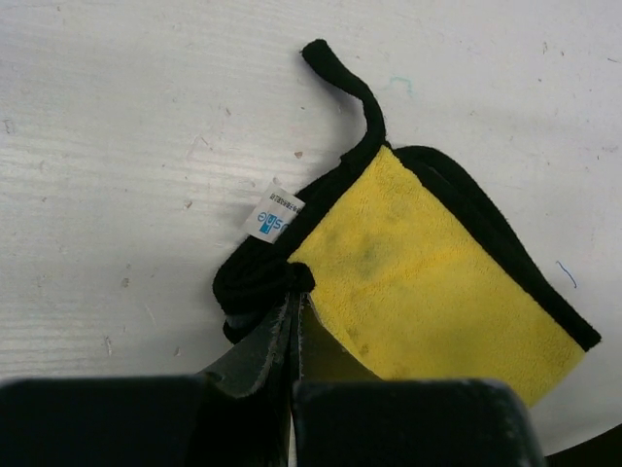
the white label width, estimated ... 1.4 cm
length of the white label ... 2.1 cm
